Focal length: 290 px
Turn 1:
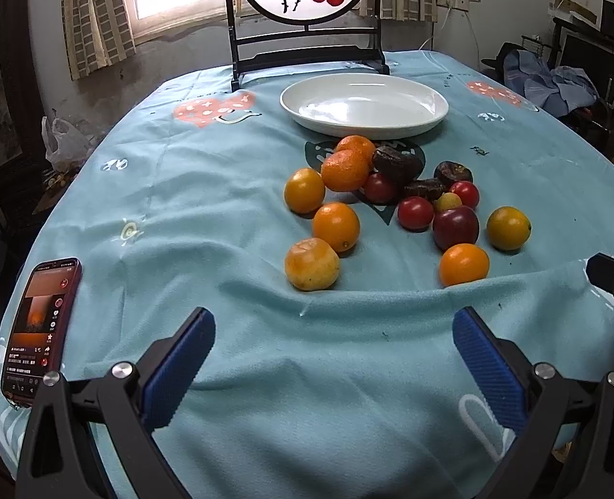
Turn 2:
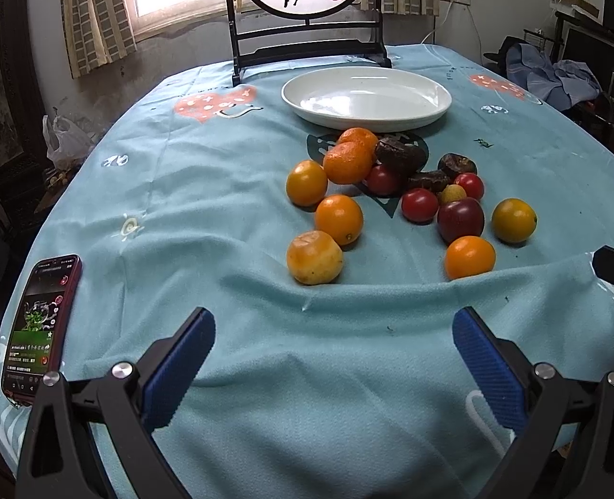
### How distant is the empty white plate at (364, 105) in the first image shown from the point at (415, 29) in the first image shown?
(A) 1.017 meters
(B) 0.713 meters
A

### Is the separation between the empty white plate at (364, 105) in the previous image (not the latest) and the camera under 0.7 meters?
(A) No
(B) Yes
B

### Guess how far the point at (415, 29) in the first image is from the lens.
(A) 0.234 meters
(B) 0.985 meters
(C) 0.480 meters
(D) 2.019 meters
B

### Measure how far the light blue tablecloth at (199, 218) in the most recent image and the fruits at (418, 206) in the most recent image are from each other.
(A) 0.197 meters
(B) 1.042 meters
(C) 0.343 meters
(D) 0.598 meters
A

